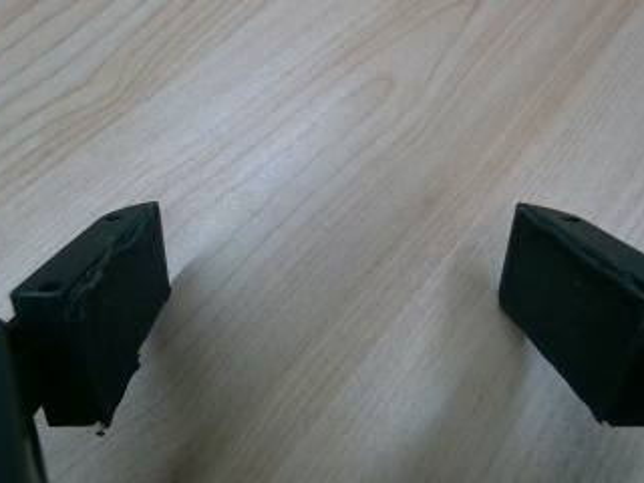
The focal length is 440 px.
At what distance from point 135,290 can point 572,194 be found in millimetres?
108

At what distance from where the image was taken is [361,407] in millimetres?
92

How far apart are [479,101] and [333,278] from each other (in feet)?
0.230

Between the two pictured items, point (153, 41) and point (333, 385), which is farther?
point (153, 41)

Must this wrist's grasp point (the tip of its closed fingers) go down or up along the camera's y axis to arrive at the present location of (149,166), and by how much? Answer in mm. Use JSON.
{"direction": "up", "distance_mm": 22}

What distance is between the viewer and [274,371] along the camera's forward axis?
0.094 meters

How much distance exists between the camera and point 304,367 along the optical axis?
9.5cm

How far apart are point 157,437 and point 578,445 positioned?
3.39 inches

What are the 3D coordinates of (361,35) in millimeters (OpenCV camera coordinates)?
(12, -65, 137)

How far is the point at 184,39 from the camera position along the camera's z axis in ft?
0.440

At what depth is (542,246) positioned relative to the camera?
0.262 feet

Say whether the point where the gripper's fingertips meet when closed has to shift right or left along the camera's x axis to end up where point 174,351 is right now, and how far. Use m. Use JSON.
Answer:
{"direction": "left", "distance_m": 0.038}

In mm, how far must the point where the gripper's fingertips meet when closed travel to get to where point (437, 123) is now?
46

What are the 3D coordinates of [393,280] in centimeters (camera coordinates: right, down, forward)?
(1.7, 0.9, 10.4)

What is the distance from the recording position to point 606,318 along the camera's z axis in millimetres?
67

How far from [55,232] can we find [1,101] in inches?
1.93

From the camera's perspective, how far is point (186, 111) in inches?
4.81

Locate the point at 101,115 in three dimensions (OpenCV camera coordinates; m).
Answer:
(-0.062, -0.036, 0.120)

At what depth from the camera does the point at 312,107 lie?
124mm

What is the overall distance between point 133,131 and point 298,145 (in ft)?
0.151

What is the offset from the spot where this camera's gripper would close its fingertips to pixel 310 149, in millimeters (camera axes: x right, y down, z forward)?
(-8, -27, 6)

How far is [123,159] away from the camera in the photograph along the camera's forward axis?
0.115m

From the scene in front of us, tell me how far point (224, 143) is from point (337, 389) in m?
0.070

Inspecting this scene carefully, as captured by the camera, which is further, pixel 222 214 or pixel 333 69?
pixel 333 69

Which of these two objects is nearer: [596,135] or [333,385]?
[333,385]
